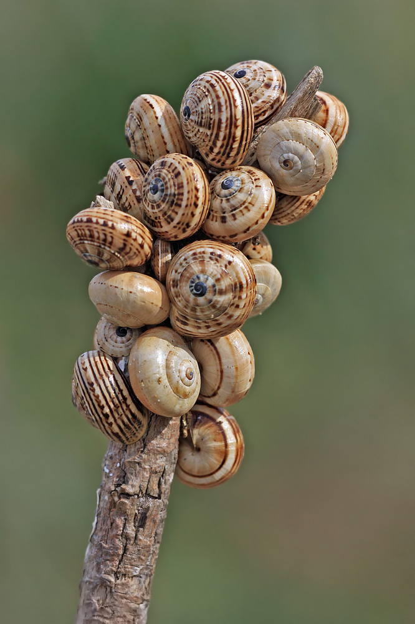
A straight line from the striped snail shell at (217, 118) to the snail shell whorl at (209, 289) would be 2.8 cm long.
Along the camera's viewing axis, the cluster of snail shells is 9.5 cm out.
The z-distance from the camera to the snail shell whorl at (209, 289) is 9.4 cm.
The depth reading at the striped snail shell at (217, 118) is 9.7 cm.
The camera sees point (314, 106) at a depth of 10.4 cm.
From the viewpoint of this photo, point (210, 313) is 9.5 cm away.
